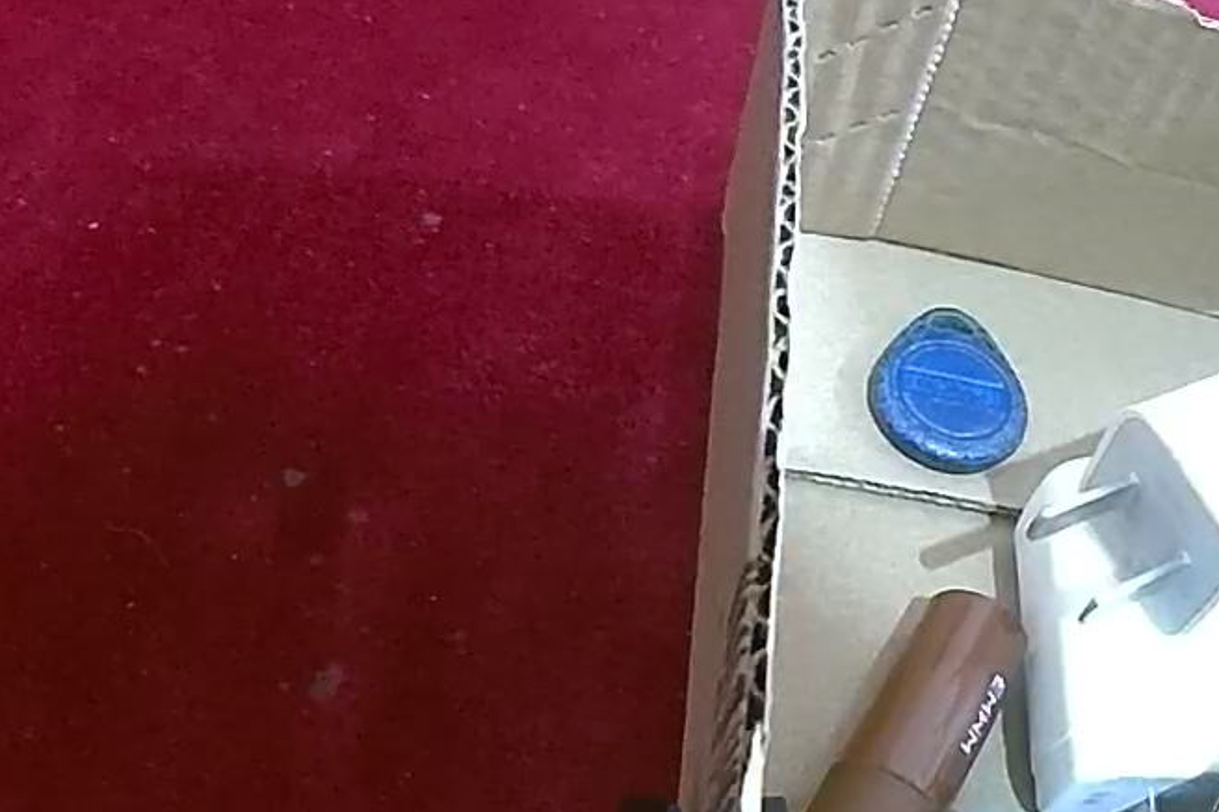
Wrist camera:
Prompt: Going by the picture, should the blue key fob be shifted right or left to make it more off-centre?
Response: right

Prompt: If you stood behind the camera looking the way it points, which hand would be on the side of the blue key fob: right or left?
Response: right

